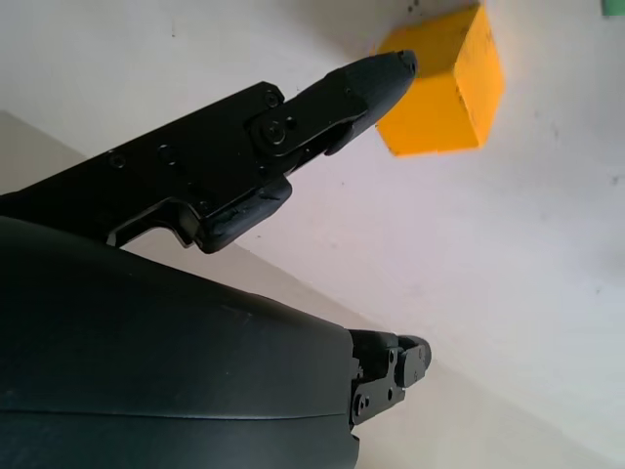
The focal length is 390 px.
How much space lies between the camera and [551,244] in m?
0.290

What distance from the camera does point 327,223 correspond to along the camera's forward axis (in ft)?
1.371

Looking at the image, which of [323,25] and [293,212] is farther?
[293,212]

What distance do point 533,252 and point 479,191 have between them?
0.079 meters

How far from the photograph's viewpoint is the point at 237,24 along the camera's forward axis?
0.244 metres

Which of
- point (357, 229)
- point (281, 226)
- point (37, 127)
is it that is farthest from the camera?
point (37, 127)

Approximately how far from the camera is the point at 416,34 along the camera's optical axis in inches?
7.34

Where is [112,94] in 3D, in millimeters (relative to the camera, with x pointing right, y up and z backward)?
(-213, 144, -389)

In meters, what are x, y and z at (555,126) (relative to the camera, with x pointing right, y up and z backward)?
(0.127, 0.059, -0.207)

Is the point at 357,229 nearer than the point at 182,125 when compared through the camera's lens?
No

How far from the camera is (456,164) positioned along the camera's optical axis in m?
0.263

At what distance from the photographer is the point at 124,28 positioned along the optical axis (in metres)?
0.295

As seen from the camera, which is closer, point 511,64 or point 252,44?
point 511,64

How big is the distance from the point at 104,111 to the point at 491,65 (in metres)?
0.416

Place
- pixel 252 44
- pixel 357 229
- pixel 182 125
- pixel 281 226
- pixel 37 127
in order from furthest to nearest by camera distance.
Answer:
pixel 37 127
pixel 281 226
pixel 357 229
pixel 252 44
pixel 182 125

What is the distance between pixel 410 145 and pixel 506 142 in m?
0.075

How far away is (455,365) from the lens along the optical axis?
655 millimetres

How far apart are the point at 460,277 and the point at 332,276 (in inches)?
7.98

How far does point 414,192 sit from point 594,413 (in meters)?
0.486

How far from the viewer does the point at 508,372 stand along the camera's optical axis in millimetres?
564

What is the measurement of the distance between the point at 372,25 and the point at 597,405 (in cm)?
57.4

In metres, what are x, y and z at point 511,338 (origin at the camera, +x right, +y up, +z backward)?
(0.229, -0.124, -0.458)

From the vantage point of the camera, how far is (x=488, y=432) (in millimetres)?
772
